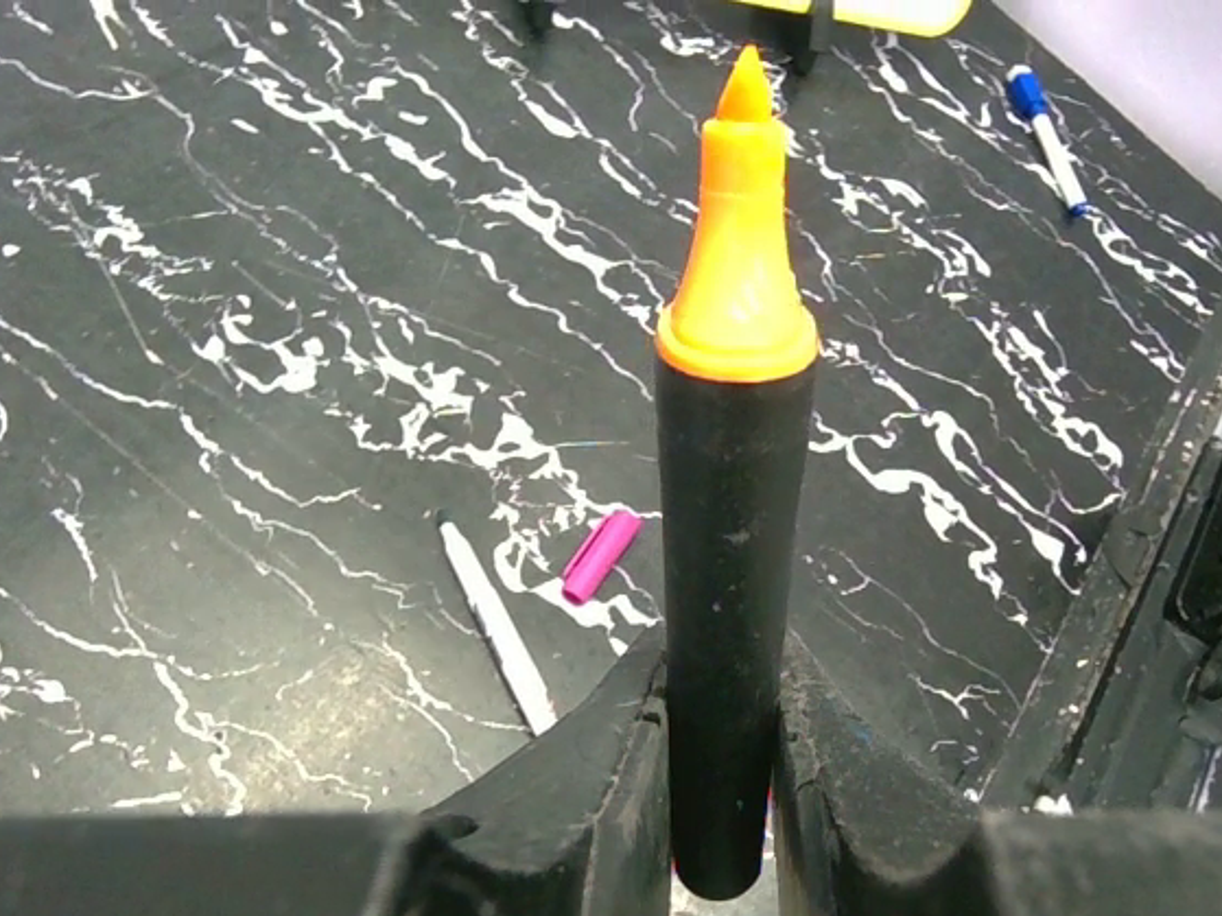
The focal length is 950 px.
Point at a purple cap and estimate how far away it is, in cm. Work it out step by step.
Position in the image: (602, 547)
Edge pixels: (566, 598), (629, 511)
Size in pixels = √((629 − 566)² + (598 − 511)²) = 107 px
Physical size ≈ 4.2 cm
Distance from the camera = focal length × physical size ÷ size in pixels = 950 × 4.2 ÷ 107 = 37.3 cm
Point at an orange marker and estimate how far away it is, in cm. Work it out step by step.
Position in the image: (737, 333)
Edge pixels: (661, 472), (801, 472)
Size in pixels = 801 − 661 = 140 px
Physical size ≈ 1.4 cm
Distance from the camera = focal length × physical size ÷ size in pixels = 950 × 1.4 ÷ 140 = 9.5 cm
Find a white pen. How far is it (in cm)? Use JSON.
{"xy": [1028, 99], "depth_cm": 58.6}
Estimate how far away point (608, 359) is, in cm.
40.7
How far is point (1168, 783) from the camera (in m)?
0.434
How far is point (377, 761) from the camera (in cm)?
31.1
